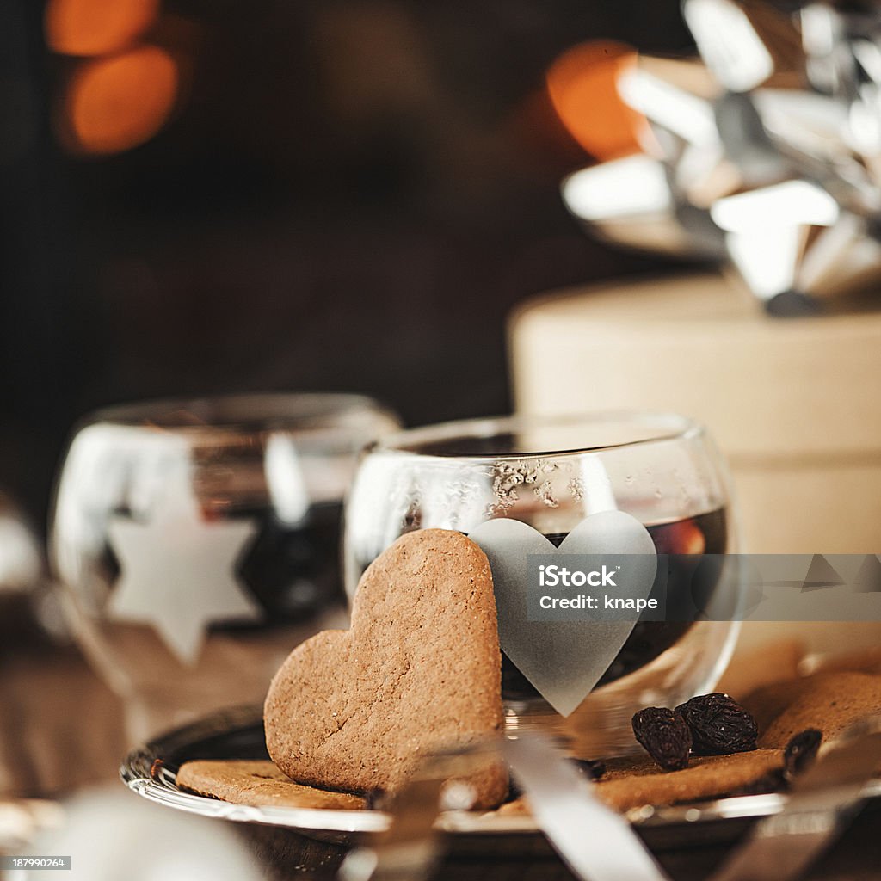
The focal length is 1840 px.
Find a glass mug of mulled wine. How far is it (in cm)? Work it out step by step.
Location: (557, 506)
Edge pixels: (391, 434), (735, 637)
Apparent size = sqrt((735 - 391)**2 + (637 - 434)**2) = 399 px
Physical size ~ 7.6 cm
Distance = focal length * physical size / apparent size = 1840 * 7.6 / 399 = 35.0 cm
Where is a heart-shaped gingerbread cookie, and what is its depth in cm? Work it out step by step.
Location: (396, 674)
Edge pixels: (311, 783), (485, 556)
Apparent size = sqrt((485 - 311)**2 + (783 - 556)**2) = 286 px
Physical size ~ 5.2 cm
Distance = focal length * physical size / apparent size = 1840 * 5.2 / 286 = 33.5 cm
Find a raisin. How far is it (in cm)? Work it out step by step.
Location: (718, 725)
Edge pixels: (678, 705), (755, 742)
Apparent size = sqrt((755 - 678)**2 + (742 - 705)**2) = 85 px
Physical size ~ 1.6 cm
Distance = focal length * physical size / apparent size = 1840 * 1.6 / 85 = 34.6 cm
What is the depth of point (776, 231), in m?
0.46
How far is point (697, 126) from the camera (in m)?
0.47
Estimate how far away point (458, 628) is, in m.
0.32
